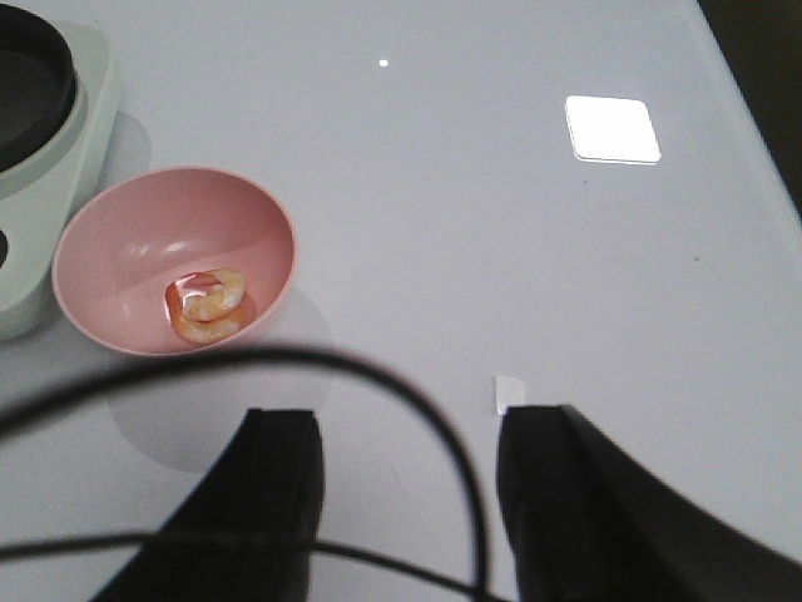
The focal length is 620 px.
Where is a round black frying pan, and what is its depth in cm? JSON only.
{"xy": [38, 74], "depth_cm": 42.7}
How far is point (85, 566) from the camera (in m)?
0.319
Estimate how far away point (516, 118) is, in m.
0.534
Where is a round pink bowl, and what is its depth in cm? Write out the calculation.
Pixel: (166, 225)
Edge pixels: (156, 171), (191, 352)
Apparent size = sqrt((191 - 156)^2 + (352 - 171)^2) = 184 px
Physical size: about 11.5 cm
Depth = focal length * physical size / apparent size = 620 * 11.5 / 184 = 38.8 cm
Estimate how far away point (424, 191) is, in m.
0.479
